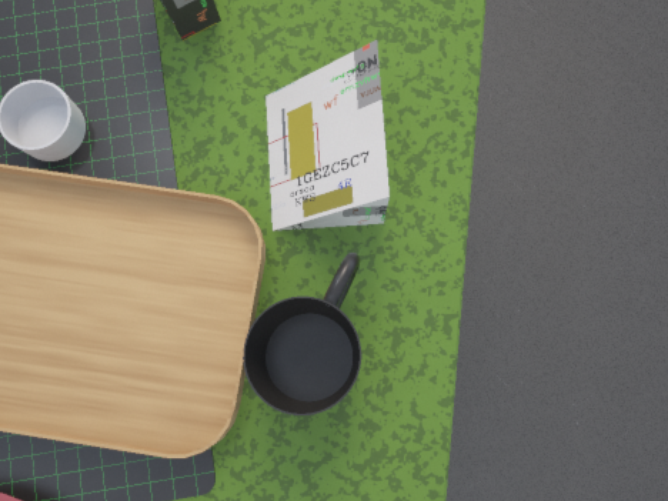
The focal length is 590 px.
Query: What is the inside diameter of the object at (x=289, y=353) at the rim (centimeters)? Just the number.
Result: 7
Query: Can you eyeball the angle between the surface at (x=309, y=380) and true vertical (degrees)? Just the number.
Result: 90
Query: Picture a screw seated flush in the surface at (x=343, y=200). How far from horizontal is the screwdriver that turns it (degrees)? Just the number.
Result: 51
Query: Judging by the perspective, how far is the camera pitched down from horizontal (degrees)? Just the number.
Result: 78
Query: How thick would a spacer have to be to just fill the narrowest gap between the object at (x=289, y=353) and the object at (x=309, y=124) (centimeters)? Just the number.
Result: 3
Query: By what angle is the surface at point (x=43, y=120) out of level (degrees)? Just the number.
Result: 0
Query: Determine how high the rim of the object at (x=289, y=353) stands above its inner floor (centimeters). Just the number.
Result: 6
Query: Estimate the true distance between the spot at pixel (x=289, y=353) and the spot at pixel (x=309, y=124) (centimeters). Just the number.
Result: 16
